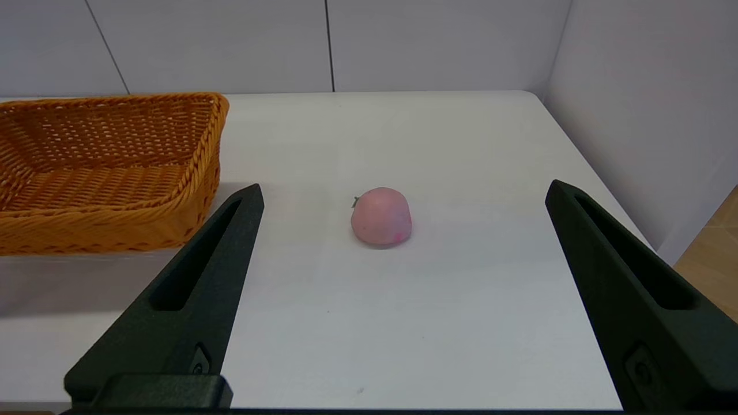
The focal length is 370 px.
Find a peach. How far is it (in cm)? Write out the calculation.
Location: (381, 217)
Edge pixels: (374, 188), (387, 248)
Apparent size = sqrt((387 - 374)^2 + (248 - 188)^2) = 61 px
Real size: about 5.8 cm
Distance = focal length * real size / apparent size = 370 * 5.8 / 61 = 35.2 cm
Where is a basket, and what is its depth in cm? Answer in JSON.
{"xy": [104, 173], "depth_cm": 43.9}
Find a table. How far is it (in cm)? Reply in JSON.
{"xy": [461, 132], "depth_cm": 54.5}
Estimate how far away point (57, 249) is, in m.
0.302
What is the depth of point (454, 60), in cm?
64.2
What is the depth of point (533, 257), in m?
0.347
